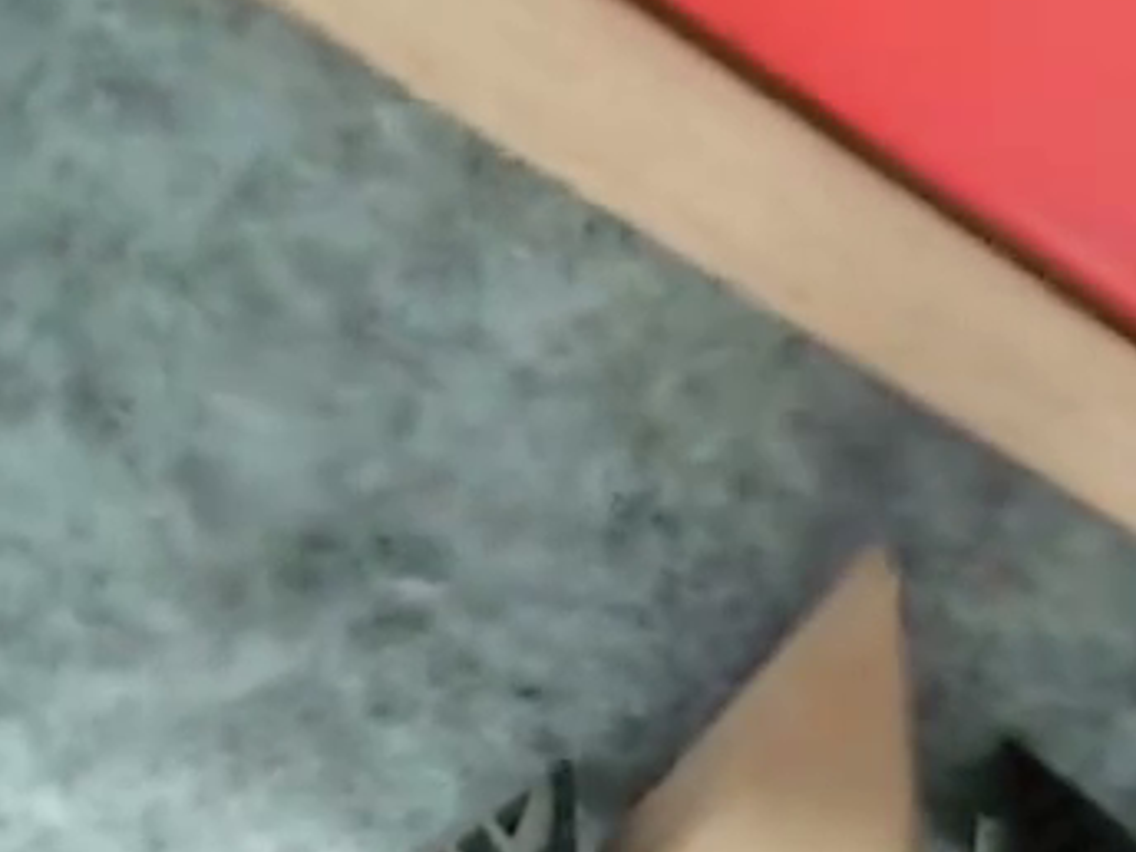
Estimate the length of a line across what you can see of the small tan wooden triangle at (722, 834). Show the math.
Actual size: about 2.6 cm
Edges: (613, 845), (916, 817)
Size in the image = sqrt((916 - 613)^2 + (845 - 817)^2) = 304 px
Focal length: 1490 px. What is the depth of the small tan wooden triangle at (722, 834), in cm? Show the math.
Depth = focal length * actual size / size in the image = 1490 * 2.6 / 304 = 12.7 cm
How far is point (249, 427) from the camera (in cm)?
10.8
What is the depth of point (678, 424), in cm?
11.2
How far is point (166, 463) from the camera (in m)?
0.11
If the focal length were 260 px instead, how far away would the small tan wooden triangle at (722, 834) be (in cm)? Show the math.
Depth = focal length * actual size / size in the image = 260 * 2.6 / 304 = 2.2 cm
